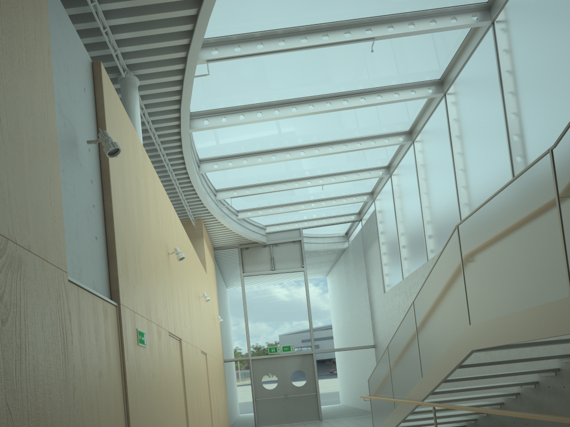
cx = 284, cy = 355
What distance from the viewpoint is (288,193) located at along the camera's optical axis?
1236cm

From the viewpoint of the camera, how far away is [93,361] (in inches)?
125

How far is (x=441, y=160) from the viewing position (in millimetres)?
8620

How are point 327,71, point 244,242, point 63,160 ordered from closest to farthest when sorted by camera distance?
point 63,160 < point 327,71 < point 244,242

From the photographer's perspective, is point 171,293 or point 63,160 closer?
point 63,160

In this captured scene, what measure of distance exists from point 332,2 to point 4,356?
20.3 feet

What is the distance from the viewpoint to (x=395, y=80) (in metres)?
7.94

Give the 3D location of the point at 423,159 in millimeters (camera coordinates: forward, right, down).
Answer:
(9480, 2773, -3915)

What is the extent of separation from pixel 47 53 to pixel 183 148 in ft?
17.7

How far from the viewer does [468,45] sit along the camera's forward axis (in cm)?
721

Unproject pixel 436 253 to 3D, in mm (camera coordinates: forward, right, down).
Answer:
(9297, 2971, -1990)

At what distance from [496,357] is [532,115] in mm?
3318

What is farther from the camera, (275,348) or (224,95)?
(275,348)

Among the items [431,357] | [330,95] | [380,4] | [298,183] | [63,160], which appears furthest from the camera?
[298,183]

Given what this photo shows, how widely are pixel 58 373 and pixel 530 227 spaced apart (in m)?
3.33

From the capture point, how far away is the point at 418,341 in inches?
242

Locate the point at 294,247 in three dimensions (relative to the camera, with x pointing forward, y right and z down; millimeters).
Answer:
(14919, 307, -3403)

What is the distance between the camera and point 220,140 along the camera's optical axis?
8.98 m

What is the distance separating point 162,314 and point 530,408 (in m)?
5.03

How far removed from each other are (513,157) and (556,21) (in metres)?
1.51

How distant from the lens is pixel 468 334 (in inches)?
182

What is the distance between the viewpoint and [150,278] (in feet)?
16.7

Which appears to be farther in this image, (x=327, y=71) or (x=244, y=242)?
(x=244, y=242)
